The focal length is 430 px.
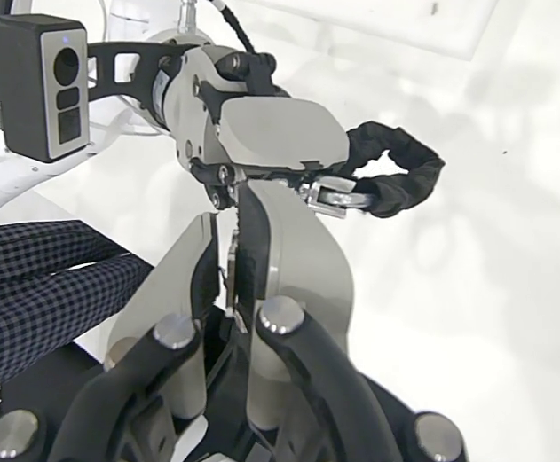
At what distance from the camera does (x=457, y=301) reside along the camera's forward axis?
0.495m

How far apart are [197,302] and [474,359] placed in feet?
1.572

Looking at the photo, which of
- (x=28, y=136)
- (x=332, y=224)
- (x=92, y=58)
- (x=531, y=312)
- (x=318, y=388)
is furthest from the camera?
(x=332, y=224)

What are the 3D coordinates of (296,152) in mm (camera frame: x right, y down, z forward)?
(6, -34, 182)

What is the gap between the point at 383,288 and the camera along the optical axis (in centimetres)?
52.9

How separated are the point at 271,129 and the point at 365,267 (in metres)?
0.374

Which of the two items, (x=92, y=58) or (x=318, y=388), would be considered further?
(x=92, y=58)

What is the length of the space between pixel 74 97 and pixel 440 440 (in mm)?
215

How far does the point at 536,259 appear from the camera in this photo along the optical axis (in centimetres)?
45.1

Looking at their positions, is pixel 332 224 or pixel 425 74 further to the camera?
pixel 332 224

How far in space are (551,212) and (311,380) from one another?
44.8 centimetres

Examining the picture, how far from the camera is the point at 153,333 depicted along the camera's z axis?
0.085m

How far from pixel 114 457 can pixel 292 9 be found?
1.631 ft

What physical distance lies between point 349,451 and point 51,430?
1.96 inches

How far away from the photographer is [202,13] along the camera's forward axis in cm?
55.6

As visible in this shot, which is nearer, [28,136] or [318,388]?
[318,388]

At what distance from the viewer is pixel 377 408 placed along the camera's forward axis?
0.073 metres

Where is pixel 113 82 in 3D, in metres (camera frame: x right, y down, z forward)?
(-0.109, -0.095, 0.262)

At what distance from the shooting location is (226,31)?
0.541 meters

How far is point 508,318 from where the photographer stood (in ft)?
1.555

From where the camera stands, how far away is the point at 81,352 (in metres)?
1.115

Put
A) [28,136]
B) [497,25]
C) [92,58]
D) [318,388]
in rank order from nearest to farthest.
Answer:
[318,388]
[28,136]
[92,58]
[497,25]

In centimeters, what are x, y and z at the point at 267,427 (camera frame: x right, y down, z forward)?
(-0.3, 4.5, 9.8)
